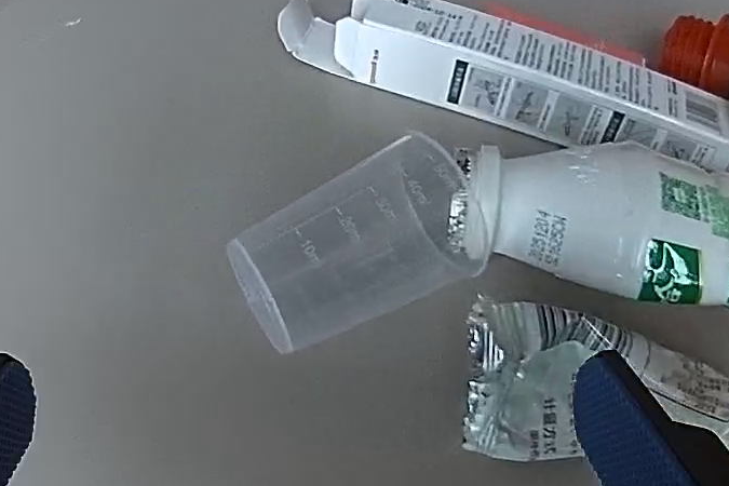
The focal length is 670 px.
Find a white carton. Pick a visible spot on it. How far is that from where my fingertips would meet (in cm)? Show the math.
Where the fingertips would meet: pixel (307, 364), depth ≈ 13.1 cm
White carton: pixel (451, 56), depth ≈ 22.3 cm
Ahead = object depth − fingertip depth = 22.3 − 13.1 = 9.2 cm
Right of the fingertips ≈ 5.0 cm
Down from the fingertips ≈ -8.1 cm
Straight-line distance = √(ahead² + right² + down²) = √(9.2² + 5.0² + (-8.1)²) = 13.2 cm
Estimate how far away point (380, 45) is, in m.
0.229
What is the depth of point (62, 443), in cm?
15.3
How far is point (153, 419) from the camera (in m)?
0.160
